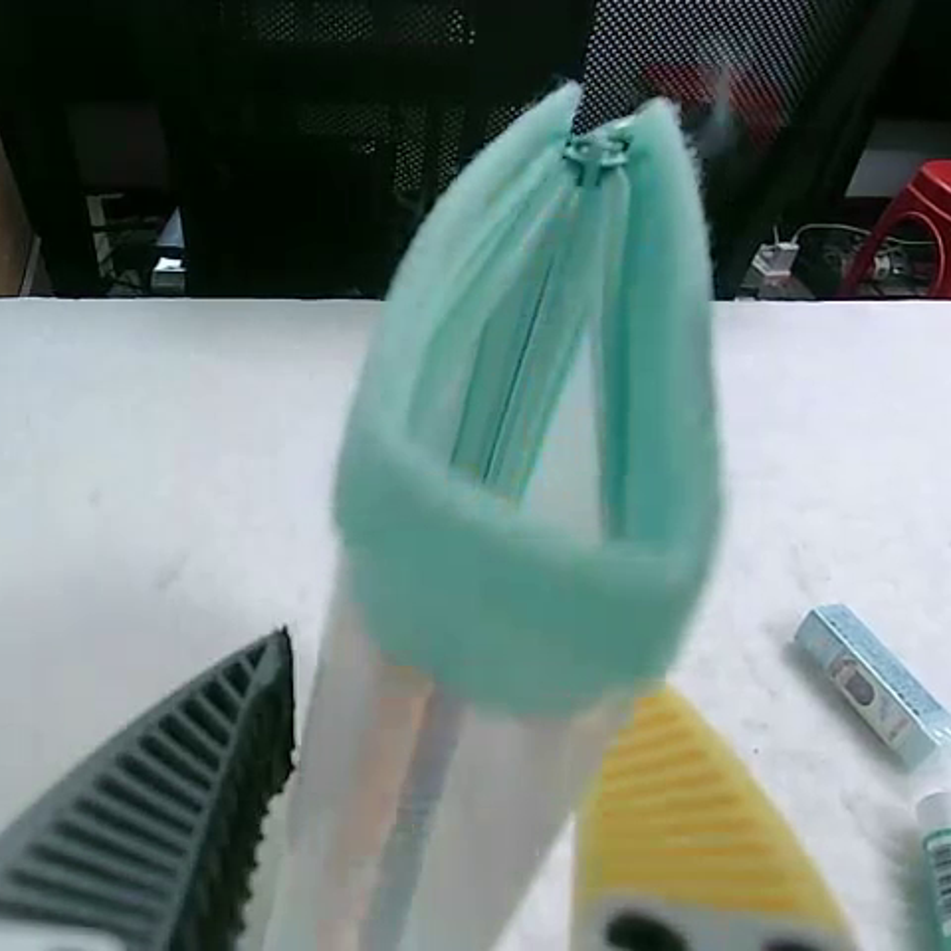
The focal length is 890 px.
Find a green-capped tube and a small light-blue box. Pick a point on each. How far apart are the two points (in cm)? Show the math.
Green-capped tube: pixel (948, 852), depth ≈ 25.1 cm
Small light-blue box: pixel (876, 684), depth ≈ 29.6 cm
Gap across the image ≈ 3.8 cm
Depth gap = 29.6 − 25.1 = 4.5 cm
Straight-line distance = √(gap across the image² + depth gap²) = √(3.8² + 4.5²) = 5.9 cm
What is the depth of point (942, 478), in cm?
40.2
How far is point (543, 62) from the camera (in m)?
0.535
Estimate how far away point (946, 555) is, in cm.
36.4
